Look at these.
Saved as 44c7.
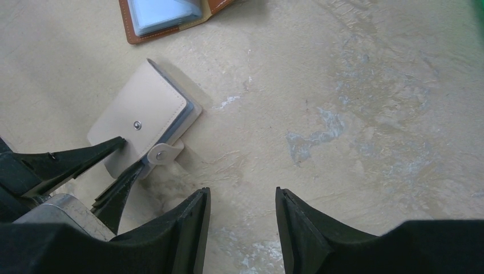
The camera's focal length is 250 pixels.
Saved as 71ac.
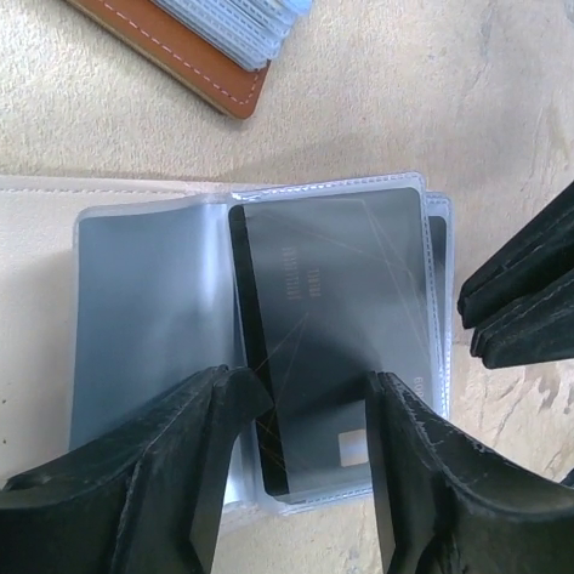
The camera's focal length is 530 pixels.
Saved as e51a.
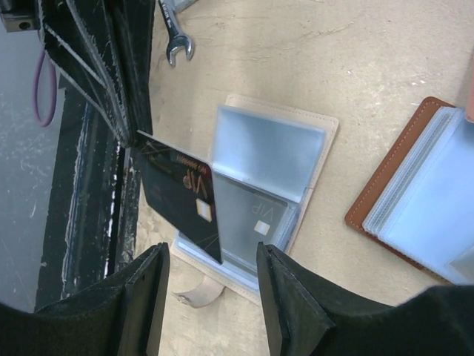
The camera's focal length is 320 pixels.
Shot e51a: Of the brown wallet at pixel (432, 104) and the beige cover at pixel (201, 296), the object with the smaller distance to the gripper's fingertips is the beige cover.
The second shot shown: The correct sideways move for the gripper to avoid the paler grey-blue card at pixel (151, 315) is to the right.
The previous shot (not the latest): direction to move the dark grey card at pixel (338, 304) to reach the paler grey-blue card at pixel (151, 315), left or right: left
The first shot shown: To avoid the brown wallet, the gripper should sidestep right.
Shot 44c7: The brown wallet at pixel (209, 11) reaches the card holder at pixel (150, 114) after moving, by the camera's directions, 0.05 metres left, 0.10 metres down and 0.01 metres back.
